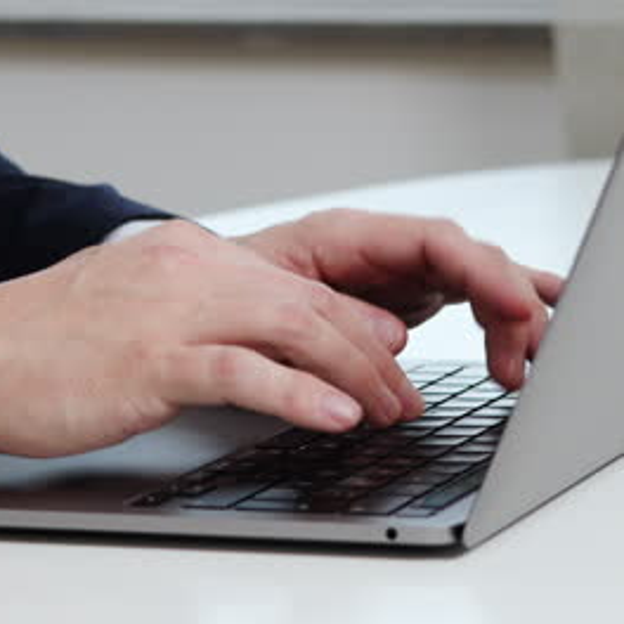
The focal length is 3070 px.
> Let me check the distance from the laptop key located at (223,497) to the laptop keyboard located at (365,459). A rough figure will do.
Approx. 3 in
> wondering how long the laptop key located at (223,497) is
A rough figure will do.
Approx. 1 in
